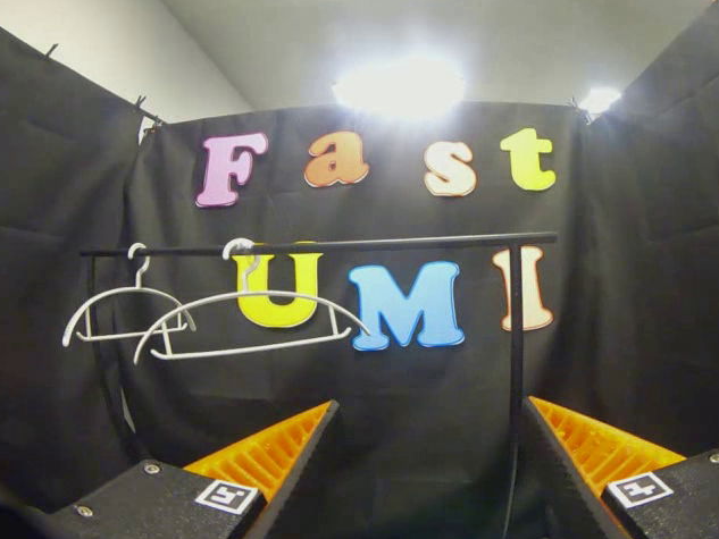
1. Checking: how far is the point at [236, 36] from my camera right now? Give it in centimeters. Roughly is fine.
217 centimeters
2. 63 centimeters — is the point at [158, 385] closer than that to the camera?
no
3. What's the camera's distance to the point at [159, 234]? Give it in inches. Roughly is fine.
46 inches
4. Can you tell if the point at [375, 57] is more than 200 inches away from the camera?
no
